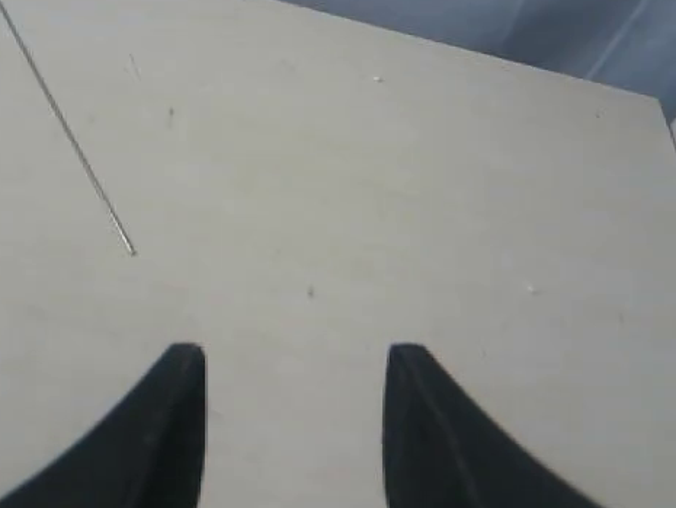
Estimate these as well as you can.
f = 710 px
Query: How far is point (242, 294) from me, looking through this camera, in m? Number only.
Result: 0.453
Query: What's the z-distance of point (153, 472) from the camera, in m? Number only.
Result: 0.080
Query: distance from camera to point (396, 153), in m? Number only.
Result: 0.566
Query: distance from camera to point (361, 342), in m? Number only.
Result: 0.458
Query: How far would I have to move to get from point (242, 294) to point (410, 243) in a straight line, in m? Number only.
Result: 0.133
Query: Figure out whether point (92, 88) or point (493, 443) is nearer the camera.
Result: point (493, 443)
